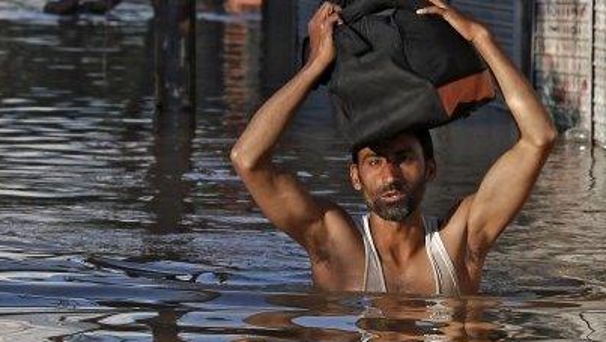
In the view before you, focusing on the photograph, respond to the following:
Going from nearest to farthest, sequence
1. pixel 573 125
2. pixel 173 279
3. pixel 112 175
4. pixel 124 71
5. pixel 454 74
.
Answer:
pixel 454 74
pixel 173 279
pixel 112 175
pixel 573 125
pixel 124 71

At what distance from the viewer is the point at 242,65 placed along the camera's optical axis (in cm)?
2472

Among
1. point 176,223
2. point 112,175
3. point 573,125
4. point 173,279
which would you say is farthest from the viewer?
point 573,125

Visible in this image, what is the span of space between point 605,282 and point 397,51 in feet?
8.07

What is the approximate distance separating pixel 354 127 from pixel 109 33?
2147 cm

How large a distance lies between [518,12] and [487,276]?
30.1ft

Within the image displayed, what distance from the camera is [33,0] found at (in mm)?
36401

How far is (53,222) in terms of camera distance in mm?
11776

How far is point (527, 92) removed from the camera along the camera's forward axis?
25.5 ft

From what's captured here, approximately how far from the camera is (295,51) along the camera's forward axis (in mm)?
26208

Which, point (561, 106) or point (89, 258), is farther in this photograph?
point (561, 106)

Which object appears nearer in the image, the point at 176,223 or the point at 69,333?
the point at 69,333

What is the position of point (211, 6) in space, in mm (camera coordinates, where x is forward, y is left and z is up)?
(36914, 1394, 2492)

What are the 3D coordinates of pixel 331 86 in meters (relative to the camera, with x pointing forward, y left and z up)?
(7.93, -0.09, 0.28)

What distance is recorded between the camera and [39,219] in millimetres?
11880

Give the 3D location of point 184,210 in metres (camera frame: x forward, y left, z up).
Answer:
(12.62, 0.62, -0.20)

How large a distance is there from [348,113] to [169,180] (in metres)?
6.33

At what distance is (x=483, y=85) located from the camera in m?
8.00

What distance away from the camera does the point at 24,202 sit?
41.5 ft

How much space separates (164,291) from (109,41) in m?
18.6

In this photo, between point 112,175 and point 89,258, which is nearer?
point 89,258

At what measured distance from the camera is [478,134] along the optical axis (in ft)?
57.1

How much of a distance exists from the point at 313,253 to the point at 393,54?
89 centimetres
